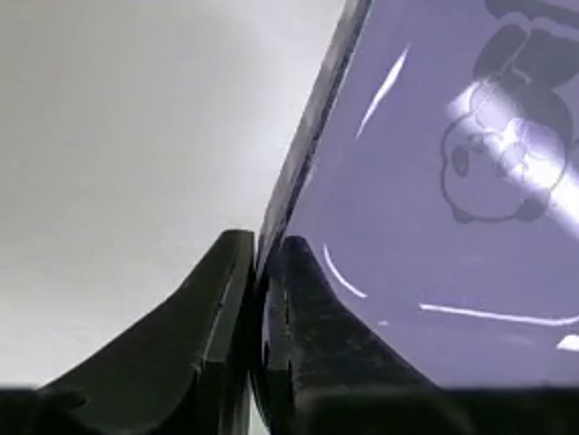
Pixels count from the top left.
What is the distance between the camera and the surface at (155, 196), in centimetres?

Roughly 36 centimetres.

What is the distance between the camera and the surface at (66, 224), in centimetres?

Roughly 35 centimetres.

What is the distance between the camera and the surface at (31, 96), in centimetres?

Roughly 33 centimetres.

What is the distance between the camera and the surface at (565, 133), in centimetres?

Roughly 17 centimetres.

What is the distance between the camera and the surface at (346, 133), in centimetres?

Roughly 15 centimetres.

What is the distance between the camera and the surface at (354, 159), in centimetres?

Roughly 16 centimetres.

